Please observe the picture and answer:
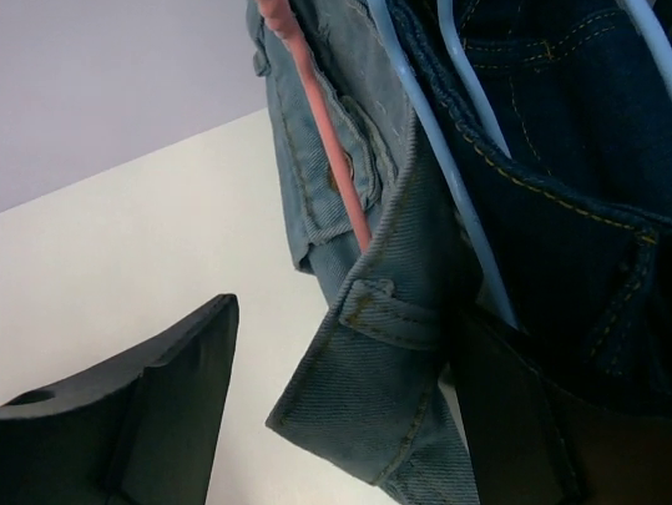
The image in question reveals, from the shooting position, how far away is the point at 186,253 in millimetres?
607

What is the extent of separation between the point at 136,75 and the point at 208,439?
1.692 feet

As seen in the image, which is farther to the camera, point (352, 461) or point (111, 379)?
point (352, 461)

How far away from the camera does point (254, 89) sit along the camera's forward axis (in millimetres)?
598

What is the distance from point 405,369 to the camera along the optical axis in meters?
0.14

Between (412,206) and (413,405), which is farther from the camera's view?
(413,405)

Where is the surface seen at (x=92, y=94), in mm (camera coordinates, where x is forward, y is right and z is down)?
(545, -273, -178)

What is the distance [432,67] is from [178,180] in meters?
0.58

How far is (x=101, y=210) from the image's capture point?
66.5cm

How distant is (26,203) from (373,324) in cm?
74.6

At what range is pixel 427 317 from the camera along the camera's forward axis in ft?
0.43

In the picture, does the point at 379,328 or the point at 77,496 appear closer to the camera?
the point at 77,496

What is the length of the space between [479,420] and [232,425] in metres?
0.46

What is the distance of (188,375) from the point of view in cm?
10.4

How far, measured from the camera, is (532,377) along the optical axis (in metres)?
0.08

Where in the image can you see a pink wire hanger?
(316, 111)

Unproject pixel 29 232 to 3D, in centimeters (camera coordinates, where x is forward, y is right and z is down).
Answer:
(69.1, -43.3, -2.8)

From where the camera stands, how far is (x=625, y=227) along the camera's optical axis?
0.11 meters
